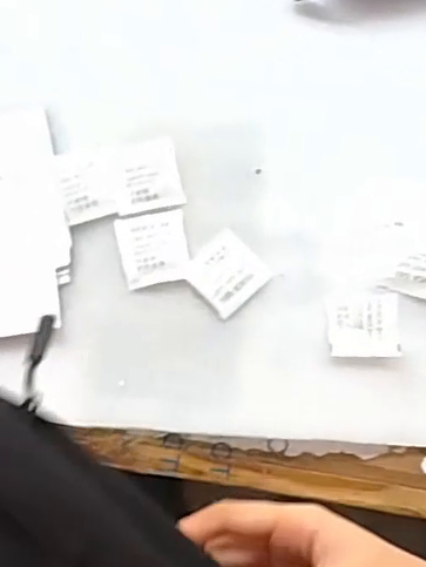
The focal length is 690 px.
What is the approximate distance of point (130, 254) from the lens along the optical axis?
0.43m

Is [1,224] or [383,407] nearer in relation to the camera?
[383,407]

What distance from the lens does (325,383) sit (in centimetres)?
40.1

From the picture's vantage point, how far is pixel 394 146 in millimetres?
444

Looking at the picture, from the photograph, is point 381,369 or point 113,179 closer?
point 381,369

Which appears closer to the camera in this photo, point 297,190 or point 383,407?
point 383,407

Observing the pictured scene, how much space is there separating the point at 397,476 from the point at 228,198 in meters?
0.20

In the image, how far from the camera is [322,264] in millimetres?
423

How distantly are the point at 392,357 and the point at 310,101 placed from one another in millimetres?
167

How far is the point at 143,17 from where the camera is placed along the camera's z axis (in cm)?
47.9

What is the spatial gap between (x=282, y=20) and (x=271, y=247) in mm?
147

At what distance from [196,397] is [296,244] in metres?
0.11

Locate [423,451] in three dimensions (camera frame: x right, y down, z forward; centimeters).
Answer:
(12.7, 10.0, 39.9)

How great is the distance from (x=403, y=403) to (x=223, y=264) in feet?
0.45

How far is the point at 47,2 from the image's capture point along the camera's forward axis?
48.1 centimetres

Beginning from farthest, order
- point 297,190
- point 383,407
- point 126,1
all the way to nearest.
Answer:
point 126,1 → point 297,190 → point 383,407

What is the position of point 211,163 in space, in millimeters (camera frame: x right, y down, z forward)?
(1, -70, 446)

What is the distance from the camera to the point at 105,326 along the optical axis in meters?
0.42

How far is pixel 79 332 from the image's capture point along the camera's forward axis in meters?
0.42

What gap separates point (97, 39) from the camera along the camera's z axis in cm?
47.4

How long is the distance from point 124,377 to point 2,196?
0.426 ft

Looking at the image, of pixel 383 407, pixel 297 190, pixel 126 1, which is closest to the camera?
pixel 383 407

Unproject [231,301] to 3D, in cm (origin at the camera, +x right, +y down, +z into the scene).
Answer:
(1.2, 1.2, 42.0)
